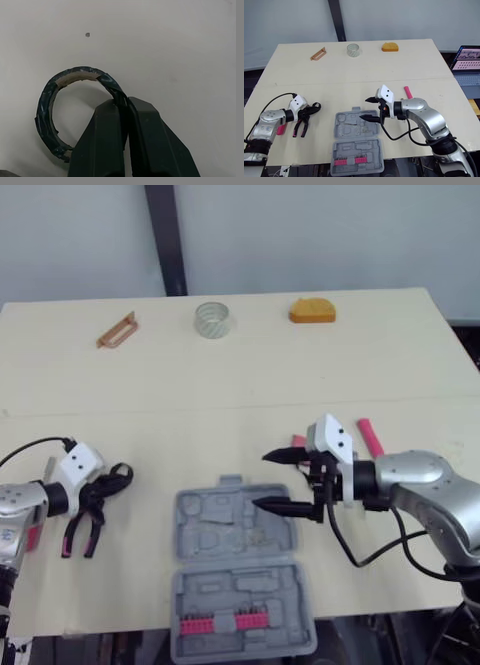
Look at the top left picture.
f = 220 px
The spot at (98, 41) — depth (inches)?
About 5.3 inches.

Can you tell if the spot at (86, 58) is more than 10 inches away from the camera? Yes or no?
No.

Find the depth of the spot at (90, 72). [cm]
About 9.6 centimetres.

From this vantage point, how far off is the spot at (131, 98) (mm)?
About 89 millimetres.

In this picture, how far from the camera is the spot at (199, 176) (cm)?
About 6.1 centimetres.

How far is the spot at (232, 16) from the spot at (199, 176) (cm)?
About 11.8 centimetres.

